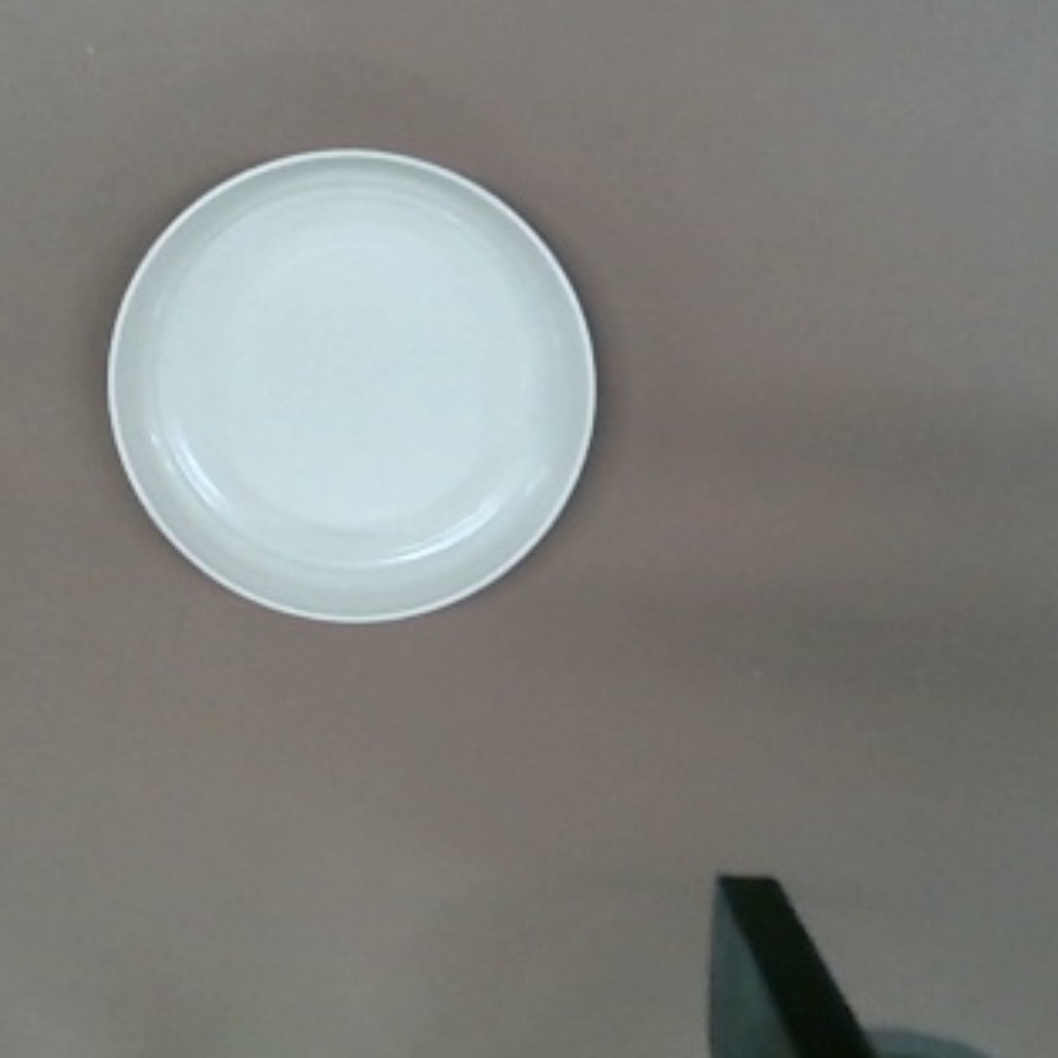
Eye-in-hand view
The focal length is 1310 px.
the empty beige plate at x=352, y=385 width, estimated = 20.4 centimeters
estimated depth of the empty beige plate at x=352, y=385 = 55.3 centimeters
